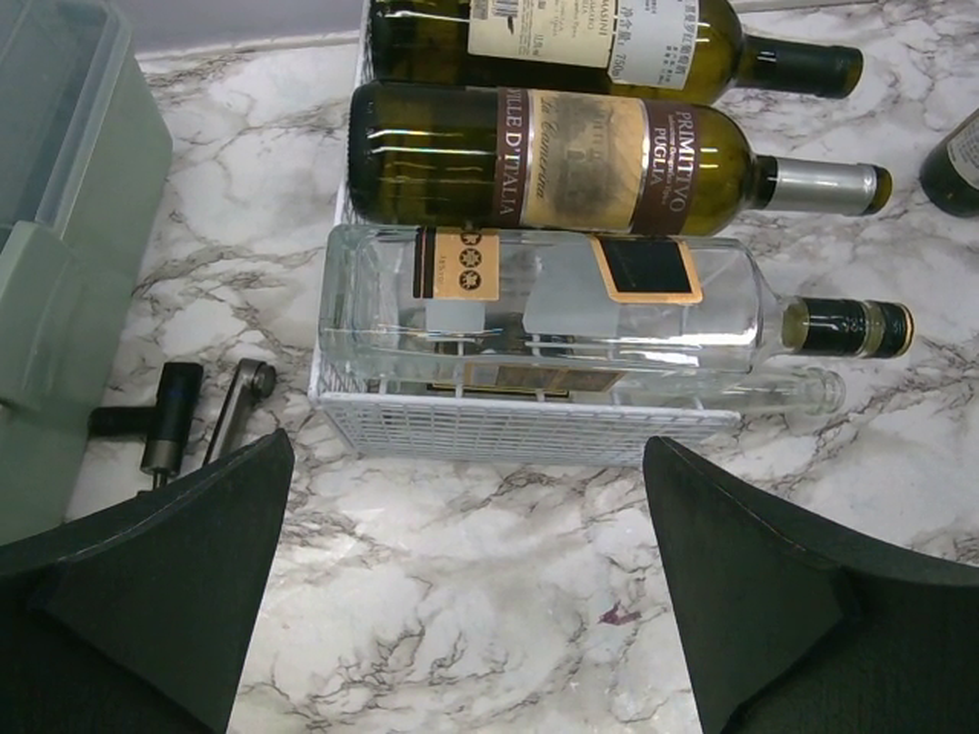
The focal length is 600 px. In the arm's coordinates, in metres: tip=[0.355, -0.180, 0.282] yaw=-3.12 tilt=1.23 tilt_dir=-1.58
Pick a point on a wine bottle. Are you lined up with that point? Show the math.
Wine bottle: pixel (444, 156)
Spot straight below the gripper: (450, 541)
Gap right in the image ≈ -0.009 m
Gap up in the image ≈ 0.163 m
Image right, in the arm's axes = (cos(yaw), sin(yaw)) = (cos(-3.12), sin(-3.12)) = (-1.000, -0.022)
Image up, in the arm's axes = (-sin(yaw), cos(yaw)) = (0.022, -1.000)
Move = gap right · image right + gap up · image up = -0.009 · (-1.000, -0.022) + 0.163 · (0.022, -1.000) = (0.013, -0.163) m
Target = tip + move = (0.355, -0.180) + (0.013, -0.163) = (0.368, -0.343) m
Length of the move = √(0.013² + (-0.163)²) = 0.164 m
Lined up (within 0.02 m)? 0.164 ≥ 0.02, so no
